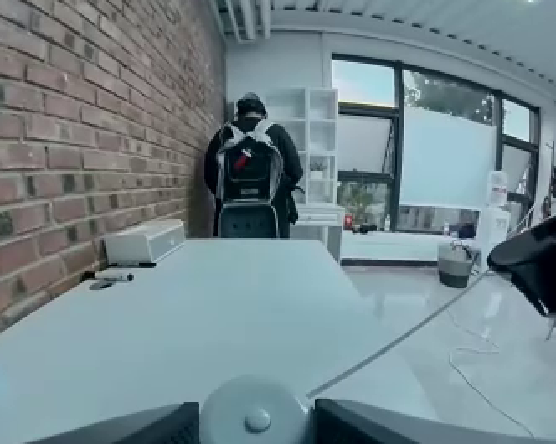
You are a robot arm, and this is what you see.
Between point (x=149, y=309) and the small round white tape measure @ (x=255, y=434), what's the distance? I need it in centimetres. Somewhere around 37 centimetres.
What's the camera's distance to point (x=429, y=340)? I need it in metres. The depth is 1.49 metres.
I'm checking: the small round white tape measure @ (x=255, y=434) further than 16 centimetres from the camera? no
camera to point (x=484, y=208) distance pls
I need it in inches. Somewhere near 115 inches.
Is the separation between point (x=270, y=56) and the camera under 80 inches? no
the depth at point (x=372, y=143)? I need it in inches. About 124 inches from the camera.
